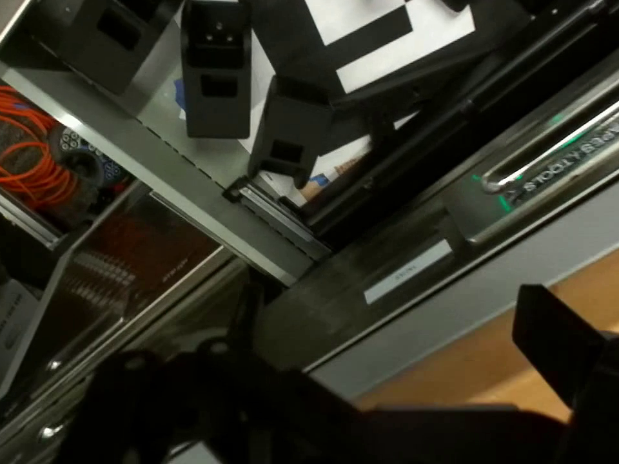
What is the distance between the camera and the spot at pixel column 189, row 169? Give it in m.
Approximately 0.394 m.
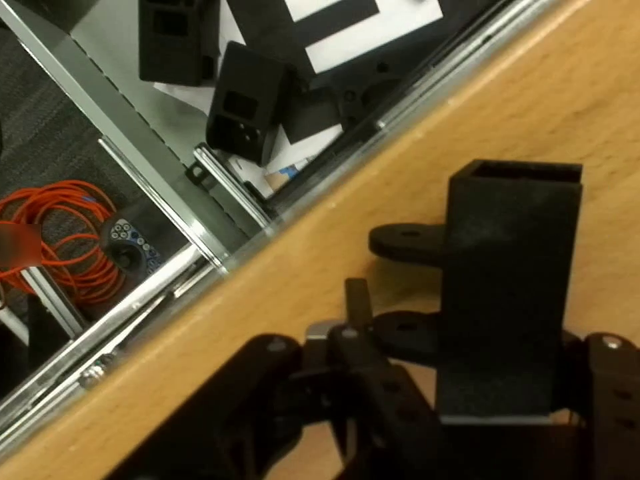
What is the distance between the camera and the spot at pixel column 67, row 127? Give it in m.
Approximately 1.162 m.
